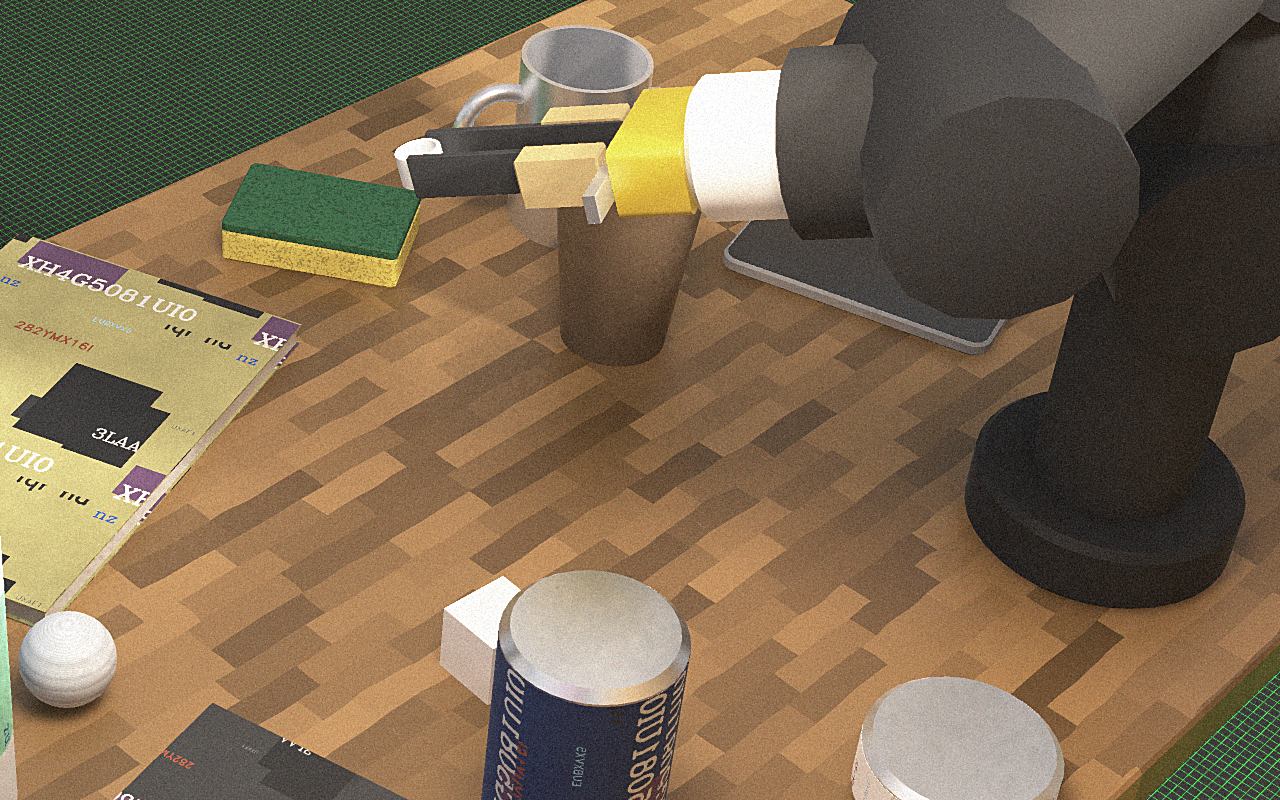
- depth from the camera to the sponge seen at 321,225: 1273 millimeters
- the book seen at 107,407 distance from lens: 1156 millimeters
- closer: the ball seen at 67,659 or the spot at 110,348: the ball seen at 67,659
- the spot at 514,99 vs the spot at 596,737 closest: the spot at 596,737
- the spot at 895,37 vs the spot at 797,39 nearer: the spot at 895,37
